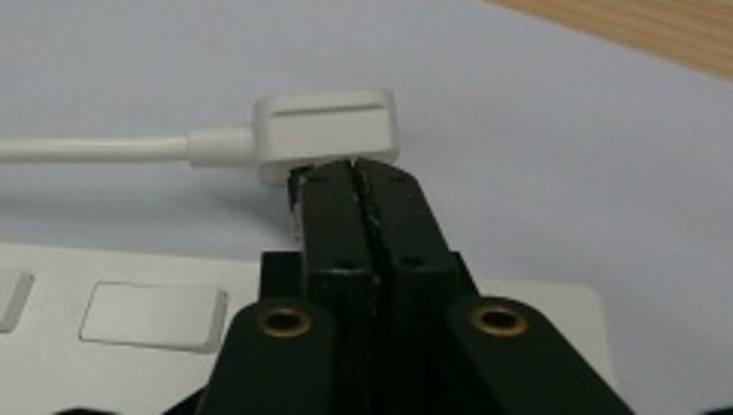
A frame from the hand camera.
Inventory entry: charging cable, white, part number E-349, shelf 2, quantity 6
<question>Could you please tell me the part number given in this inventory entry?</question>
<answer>E-349</answer>
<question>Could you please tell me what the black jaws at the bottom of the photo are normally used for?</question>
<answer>Gripping and holding objects</answer>
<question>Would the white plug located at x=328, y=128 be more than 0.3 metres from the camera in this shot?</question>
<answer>no</answer>
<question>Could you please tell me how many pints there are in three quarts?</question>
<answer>Six pints</answer>
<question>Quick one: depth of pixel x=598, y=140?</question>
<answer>approximately 0.202 metres</answer>
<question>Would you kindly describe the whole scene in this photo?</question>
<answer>A black two-fingered gripper reaches in from the bottom, with its tips close together at a white connector on a white cable. Beneath it is a flat white object with raised rectangular parts, resting on a pale grey surface. A strip of wood-like material shows in the upper right corner.</answer>
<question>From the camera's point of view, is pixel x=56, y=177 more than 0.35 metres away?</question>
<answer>no</answer>
